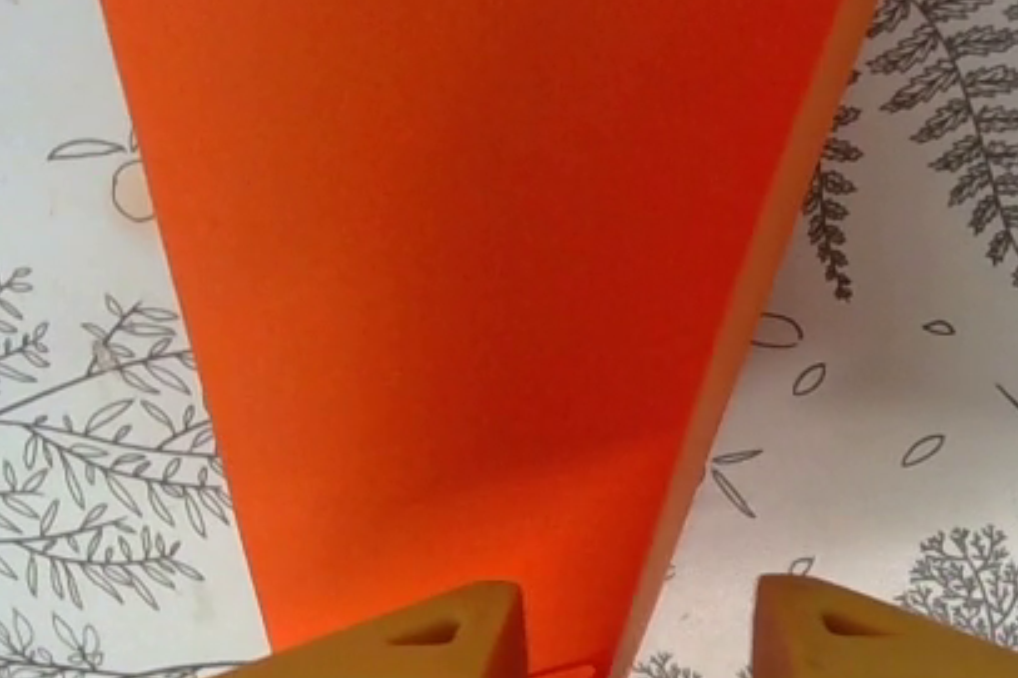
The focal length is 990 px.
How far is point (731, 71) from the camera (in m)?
0.103
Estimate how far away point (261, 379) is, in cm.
12.0
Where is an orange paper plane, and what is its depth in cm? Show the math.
Position in the image: (486, 63)
Edge pixels: (109, 25), (772, 272)
Span in pixels = √((772 − 109)² + (272 − 25)²) = 708 px
Real span ≈ 8.3 cm
Distance from the camera = focal length × real span / span in pixels = 990 × 8.3 / 708 = 11.6 cm
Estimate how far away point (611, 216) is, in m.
0.108
